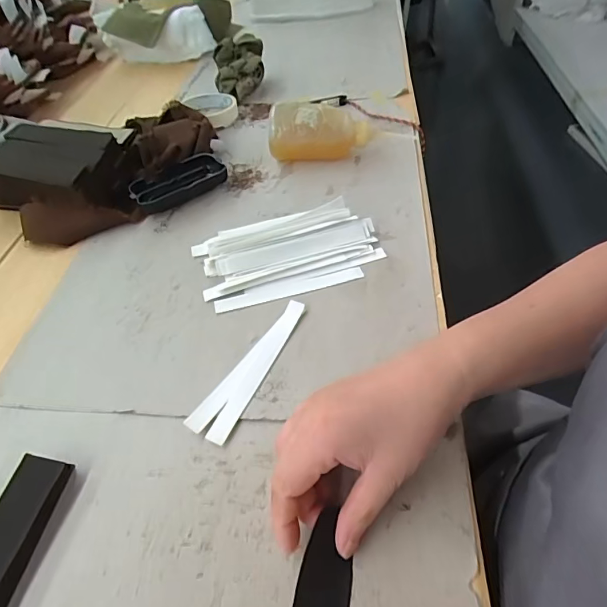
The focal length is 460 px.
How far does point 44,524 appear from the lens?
297 mm

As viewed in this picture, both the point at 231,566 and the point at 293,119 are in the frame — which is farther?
the point at 293,119

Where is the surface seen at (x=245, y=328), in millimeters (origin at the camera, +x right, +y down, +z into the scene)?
(-52, 22, 404)

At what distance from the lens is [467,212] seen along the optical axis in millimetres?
1951

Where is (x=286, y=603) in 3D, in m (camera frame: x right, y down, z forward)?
(-0.010, 0.172, 0.260)

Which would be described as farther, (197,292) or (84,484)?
(197,292)

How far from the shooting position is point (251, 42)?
700 mm

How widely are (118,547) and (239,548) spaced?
0.078m

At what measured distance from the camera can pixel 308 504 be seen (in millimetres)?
282

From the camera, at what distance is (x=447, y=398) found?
10.20 inches

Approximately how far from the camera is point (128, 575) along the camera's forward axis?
0.277 metres

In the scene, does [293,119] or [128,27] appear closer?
[293,119]

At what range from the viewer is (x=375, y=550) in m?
0.276

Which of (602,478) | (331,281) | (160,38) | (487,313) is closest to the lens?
(602,478)

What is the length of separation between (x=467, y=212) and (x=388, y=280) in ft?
5.548

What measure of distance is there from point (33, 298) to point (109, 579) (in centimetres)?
28.2

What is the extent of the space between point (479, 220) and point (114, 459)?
1915 millimetres

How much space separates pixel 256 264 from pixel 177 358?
0.385ft

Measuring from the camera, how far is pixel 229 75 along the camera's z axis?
2.252 ft

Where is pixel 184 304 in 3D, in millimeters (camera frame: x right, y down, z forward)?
(-111, 1, 425)

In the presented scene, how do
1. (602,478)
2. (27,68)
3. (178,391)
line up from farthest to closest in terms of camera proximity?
(27,68) > (178,391) > (602,478)

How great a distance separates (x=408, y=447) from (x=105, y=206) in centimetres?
42.1

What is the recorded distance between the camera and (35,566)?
0.924 feet
